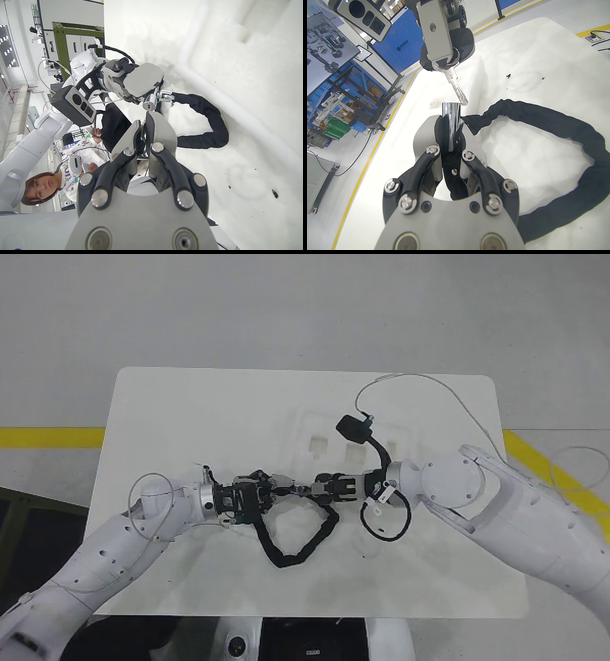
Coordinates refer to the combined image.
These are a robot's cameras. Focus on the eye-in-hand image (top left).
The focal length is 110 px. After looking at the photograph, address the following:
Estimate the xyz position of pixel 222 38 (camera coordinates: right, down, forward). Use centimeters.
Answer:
(9.5, -10.4, 13.2)

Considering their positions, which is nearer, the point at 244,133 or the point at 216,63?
the point at 216,63

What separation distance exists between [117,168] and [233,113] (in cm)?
15.8

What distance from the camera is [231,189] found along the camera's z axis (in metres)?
0.21

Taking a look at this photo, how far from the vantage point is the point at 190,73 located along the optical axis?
175mm

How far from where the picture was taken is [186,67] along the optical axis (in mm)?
178

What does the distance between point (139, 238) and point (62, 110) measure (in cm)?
19.1

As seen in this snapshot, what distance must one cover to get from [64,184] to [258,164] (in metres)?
1.00

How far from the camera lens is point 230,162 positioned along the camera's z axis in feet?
0.67

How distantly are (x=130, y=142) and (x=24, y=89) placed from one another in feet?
24.40

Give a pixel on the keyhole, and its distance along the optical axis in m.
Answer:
[148, 106], 0.161 m

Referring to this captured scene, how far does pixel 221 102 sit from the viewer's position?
0.502 feet

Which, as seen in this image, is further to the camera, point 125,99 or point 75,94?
point 125,99

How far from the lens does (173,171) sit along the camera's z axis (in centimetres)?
6.8

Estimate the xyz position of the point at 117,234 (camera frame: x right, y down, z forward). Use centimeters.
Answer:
(-1.3, 4.9, 4.4)

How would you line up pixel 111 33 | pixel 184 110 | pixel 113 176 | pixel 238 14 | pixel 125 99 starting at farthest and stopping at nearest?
pixel 111 33 > pixel 184 110 > pixel 125 99 > pixel 238 14 > pixel 113 176

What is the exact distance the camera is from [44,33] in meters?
1.17

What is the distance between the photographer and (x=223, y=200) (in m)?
0.23
